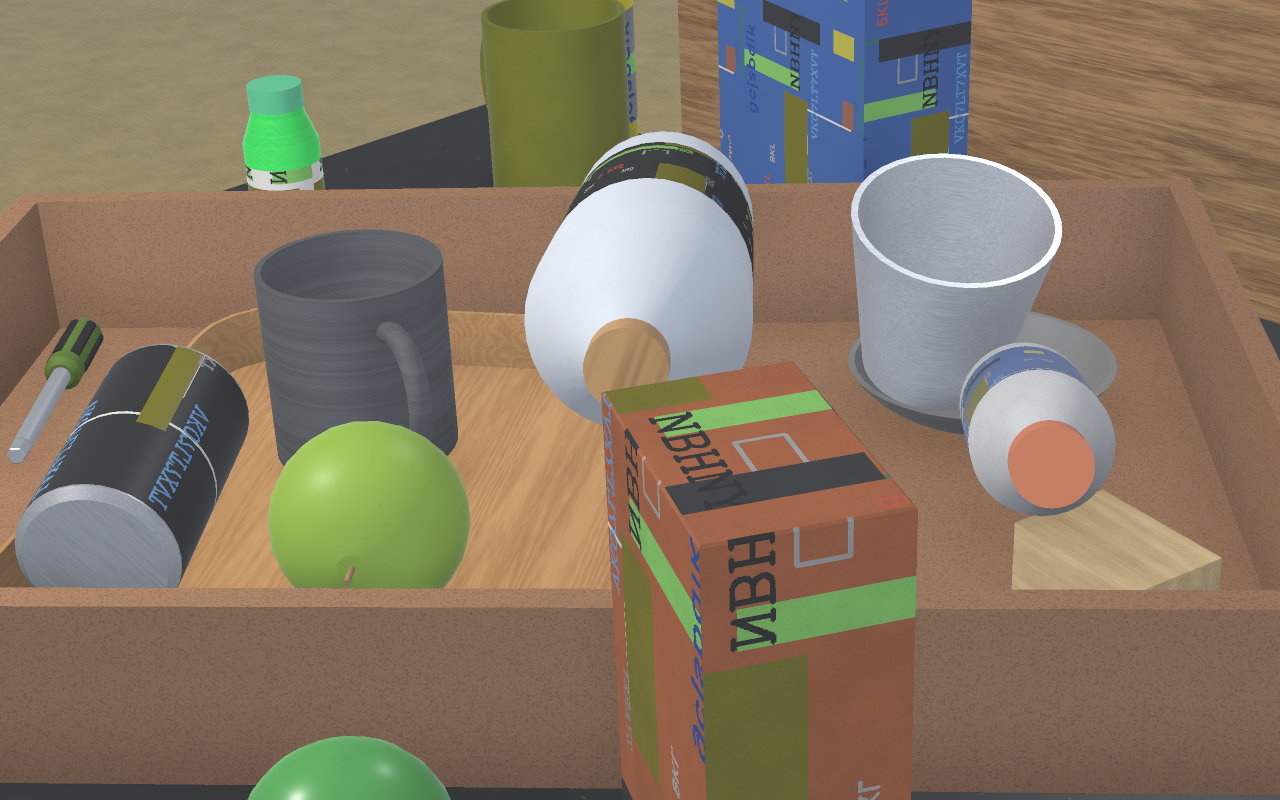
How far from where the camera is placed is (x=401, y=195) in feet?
3.42

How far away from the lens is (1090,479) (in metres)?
0.73

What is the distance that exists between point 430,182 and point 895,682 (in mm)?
769

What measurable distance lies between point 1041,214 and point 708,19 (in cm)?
66.5

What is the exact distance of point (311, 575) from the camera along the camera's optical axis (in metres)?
0.78

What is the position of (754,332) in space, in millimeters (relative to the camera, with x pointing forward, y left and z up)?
(1049, -59, 35)

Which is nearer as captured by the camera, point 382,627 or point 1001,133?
point 382,627

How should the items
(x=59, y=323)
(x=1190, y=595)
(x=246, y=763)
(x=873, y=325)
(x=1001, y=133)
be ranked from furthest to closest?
(x=1001, y=133) > (x=59, y=323) > (x=873, y=325) > (x=246, y=763) > (x=1190, y=595)

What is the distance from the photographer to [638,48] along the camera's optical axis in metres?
3.62

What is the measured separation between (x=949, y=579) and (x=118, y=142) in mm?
2668

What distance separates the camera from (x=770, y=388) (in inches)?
23.90

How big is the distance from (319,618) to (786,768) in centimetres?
19.9

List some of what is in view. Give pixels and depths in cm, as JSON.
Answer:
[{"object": "can", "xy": [136, 475], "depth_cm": 79.7}, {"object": "mug", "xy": [553, 88], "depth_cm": 117.1}]

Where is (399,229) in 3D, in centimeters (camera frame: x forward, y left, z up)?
(104.9, 12.4, 8.8)

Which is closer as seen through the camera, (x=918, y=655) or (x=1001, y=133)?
(x=918, y=655)

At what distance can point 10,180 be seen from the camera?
3.13 meters

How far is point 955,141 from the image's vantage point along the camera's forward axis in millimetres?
1075

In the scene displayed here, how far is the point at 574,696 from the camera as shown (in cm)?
70.2
